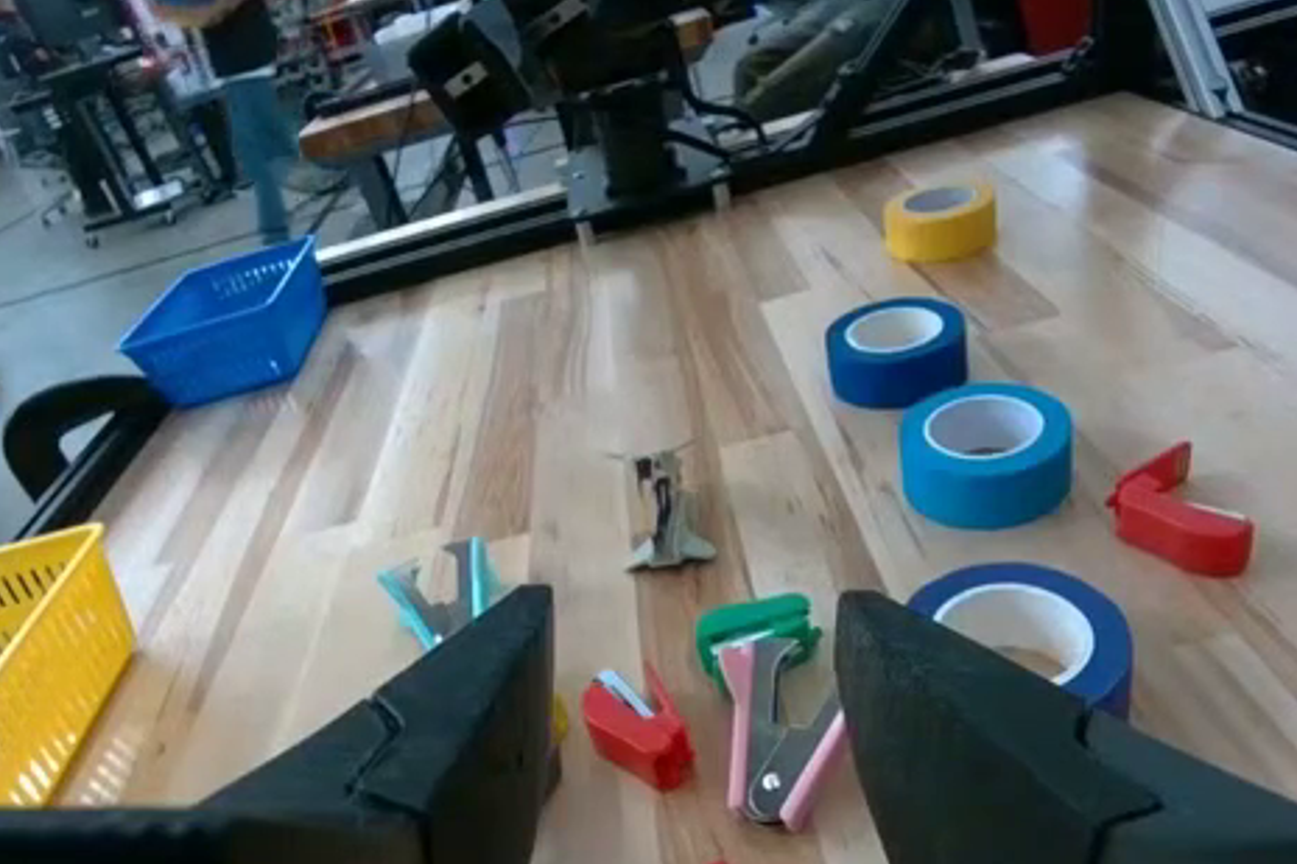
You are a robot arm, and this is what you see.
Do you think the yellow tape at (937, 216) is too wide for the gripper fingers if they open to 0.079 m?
no
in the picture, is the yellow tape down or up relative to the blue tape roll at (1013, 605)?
up
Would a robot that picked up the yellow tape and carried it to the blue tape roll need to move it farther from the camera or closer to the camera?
closer
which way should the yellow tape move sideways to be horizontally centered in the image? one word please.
left
